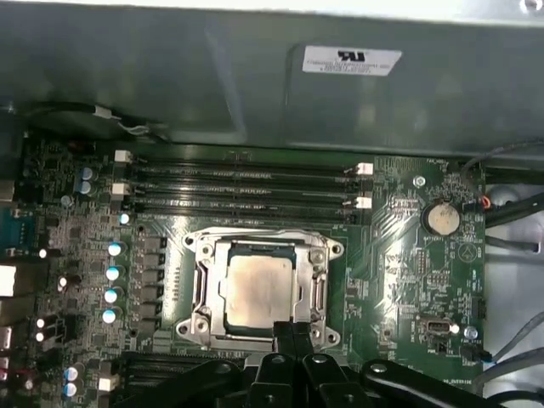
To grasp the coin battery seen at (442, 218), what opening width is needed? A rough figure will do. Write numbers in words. two centimetres
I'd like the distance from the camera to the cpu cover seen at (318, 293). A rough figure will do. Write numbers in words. twenty-one centimetres
